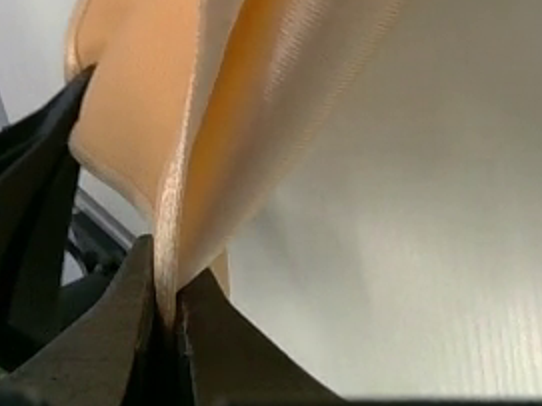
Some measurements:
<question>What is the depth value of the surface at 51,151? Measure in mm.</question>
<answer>around 287 mm</answer>
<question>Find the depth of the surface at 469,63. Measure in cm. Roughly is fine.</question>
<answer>around 17 cm</answer>
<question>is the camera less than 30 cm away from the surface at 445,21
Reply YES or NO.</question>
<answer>YES</answer>
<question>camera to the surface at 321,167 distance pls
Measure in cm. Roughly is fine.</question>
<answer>around 24 cm</answer>
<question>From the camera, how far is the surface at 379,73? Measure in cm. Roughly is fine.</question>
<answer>around 20 cm</answer>
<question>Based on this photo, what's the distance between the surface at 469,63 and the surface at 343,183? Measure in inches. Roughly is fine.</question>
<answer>around 3 in</answer>
